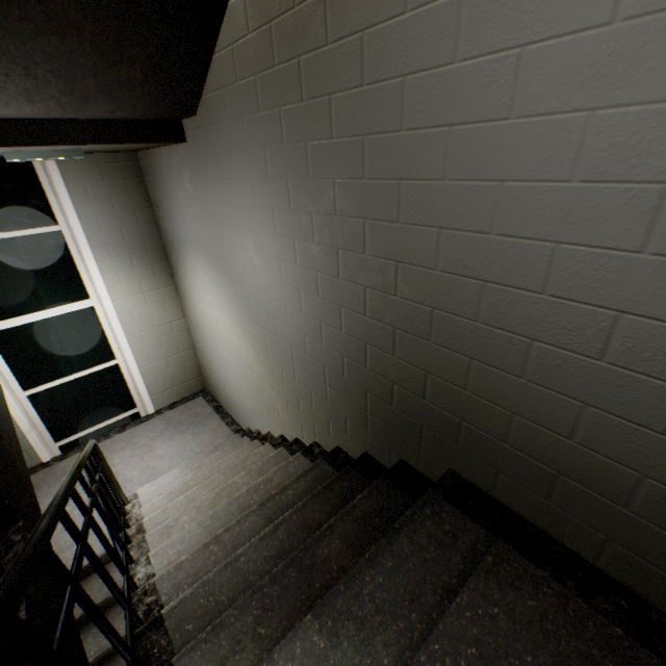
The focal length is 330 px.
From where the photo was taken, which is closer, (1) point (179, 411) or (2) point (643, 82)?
(2) point (643, 82)

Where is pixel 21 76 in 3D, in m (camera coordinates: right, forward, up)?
(-1.58, 1.68, 1.30)

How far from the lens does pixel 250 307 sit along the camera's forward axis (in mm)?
2906

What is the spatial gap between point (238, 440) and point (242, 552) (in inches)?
86.6

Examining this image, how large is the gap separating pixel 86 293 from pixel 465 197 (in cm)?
454

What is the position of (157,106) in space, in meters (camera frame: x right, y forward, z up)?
(-1.16, 2.21, 1.50)

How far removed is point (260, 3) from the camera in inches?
61.7

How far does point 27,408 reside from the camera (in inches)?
159

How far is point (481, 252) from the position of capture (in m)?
1.19

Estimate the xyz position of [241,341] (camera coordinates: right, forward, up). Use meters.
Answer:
(-0.92, 3.37, -0.09)

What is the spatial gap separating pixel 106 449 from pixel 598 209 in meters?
5.33

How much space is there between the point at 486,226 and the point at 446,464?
46.8 inches

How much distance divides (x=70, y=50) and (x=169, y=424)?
4152 millimetres

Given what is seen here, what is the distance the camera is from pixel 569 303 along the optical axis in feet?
3.39

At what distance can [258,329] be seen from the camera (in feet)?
9.63

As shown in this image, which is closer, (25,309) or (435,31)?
(435,31)

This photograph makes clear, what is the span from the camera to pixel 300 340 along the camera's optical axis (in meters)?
2.43

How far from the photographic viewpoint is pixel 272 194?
6.72 ft

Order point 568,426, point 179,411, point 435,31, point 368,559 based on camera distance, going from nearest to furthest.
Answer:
point 435,31 → point 568,426 → point 368,559 → point 179,411

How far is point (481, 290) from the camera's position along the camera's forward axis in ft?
4.06

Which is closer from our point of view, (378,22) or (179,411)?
(378,22)

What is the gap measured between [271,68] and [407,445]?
6.95 feet

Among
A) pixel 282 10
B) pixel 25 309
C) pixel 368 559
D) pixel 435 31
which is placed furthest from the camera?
pixel 25 309
